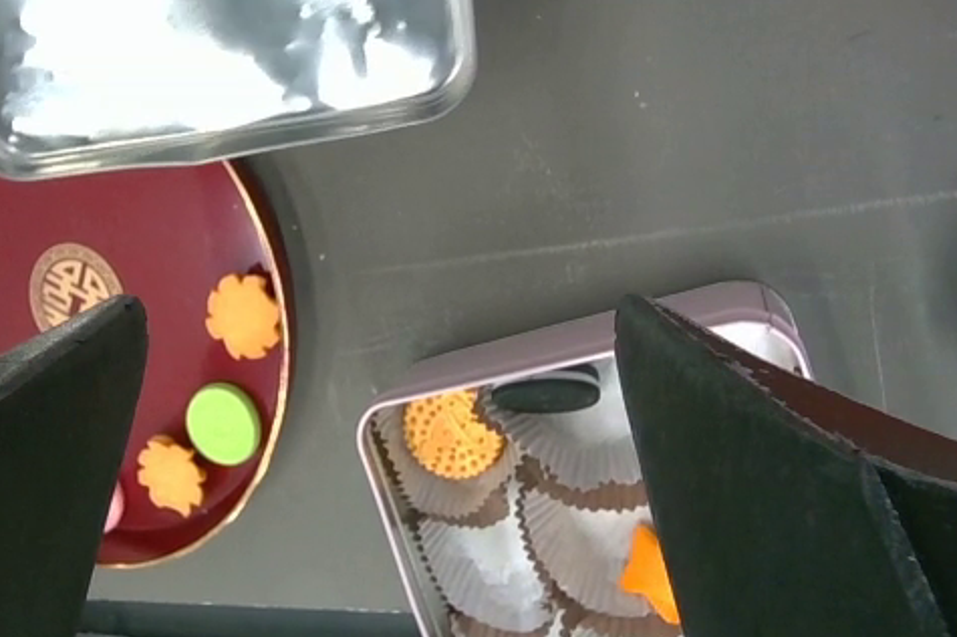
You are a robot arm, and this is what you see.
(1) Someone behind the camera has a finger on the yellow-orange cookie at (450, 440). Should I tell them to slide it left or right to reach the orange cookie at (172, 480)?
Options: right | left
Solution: left
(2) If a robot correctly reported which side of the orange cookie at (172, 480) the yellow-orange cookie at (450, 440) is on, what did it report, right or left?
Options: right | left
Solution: right
